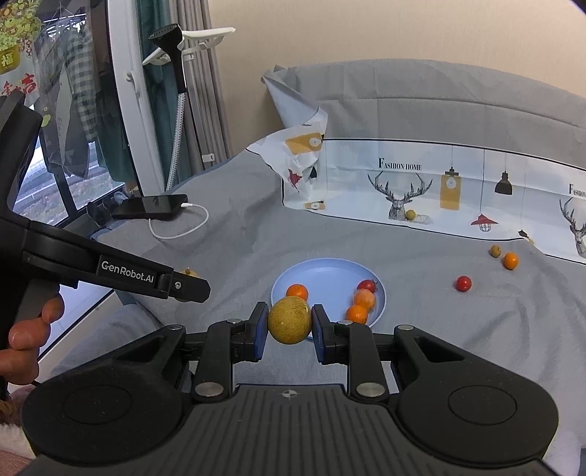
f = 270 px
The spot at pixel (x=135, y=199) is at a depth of 0.509m.
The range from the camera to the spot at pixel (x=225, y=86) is 1.047m.
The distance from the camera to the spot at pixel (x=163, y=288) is 0.140m.
